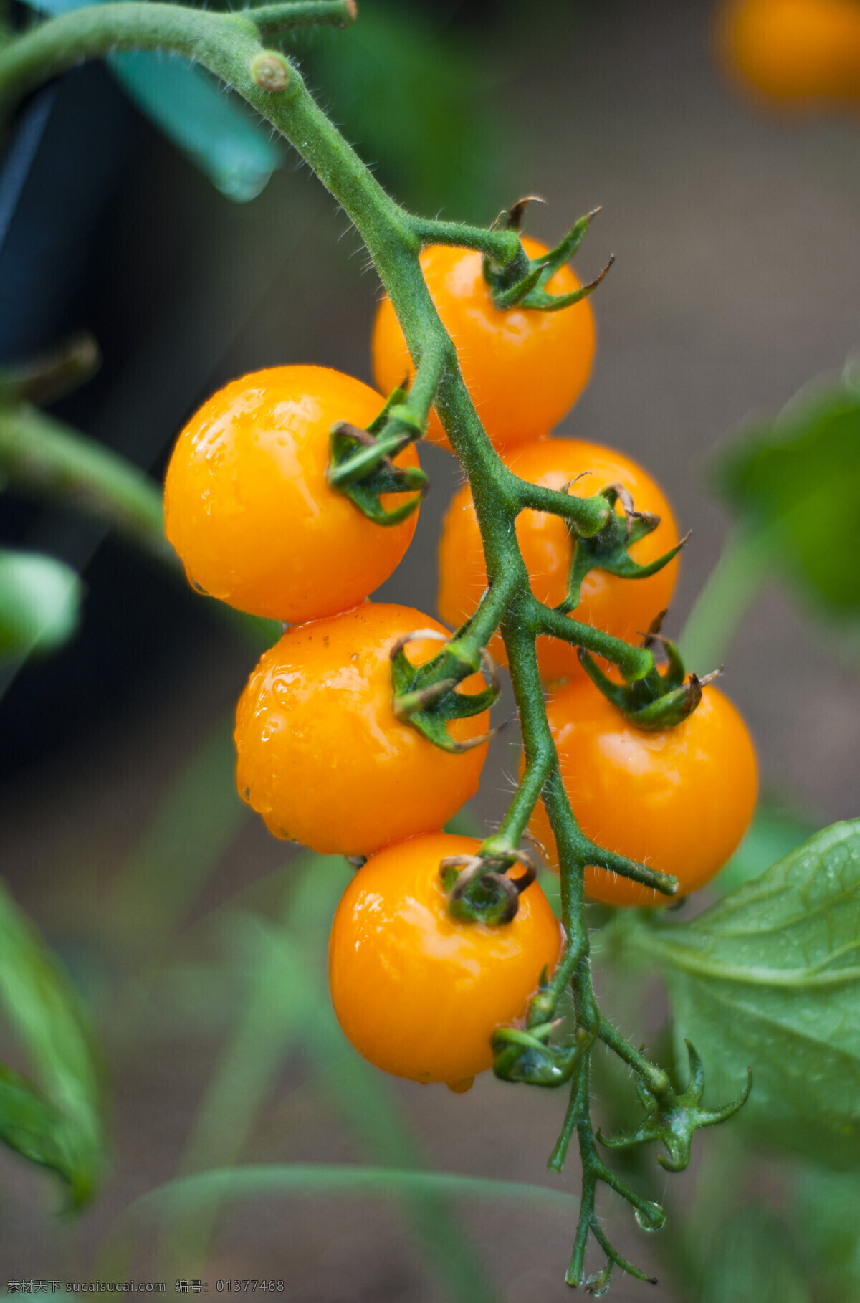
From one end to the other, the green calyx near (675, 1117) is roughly 2 centimeters.
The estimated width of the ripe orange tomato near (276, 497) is 3 centimeters.
